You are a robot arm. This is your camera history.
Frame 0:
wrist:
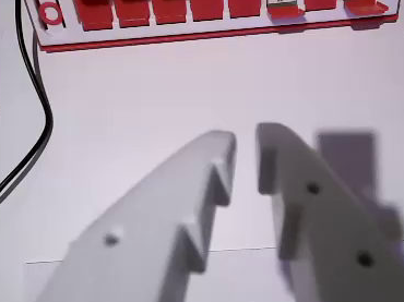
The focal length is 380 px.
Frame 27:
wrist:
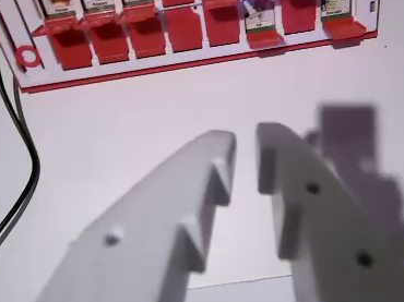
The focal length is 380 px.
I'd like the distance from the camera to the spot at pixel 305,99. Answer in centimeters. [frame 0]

About 30.7 centimeters

